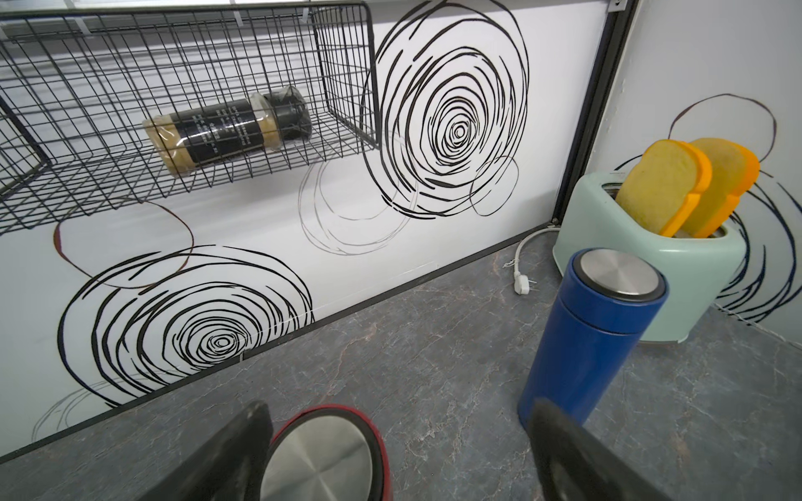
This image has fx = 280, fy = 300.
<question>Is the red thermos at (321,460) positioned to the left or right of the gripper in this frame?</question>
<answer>Left</answer>
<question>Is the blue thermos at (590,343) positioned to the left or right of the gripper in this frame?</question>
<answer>Right</answer>
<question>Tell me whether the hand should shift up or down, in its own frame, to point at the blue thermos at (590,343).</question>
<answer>Down</answer>
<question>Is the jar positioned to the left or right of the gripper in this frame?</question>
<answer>Left</answer>
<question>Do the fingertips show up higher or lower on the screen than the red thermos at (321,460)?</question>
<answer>Higher</answer>
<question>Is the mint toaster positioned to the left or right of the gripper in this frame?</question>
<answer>Right</answer>
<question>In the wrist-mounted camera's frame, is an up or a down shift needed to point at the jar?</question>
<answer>Up</answer>
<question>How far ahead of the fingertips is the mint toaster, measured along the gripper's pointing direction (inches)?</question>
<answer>Around 8.5 in</answer>
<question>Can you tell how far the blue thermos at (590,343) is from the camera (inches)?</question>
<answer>Around 8.7 in</answer>
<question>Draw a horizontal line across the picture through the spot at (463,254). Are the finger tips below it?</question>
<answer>Yes</answer>
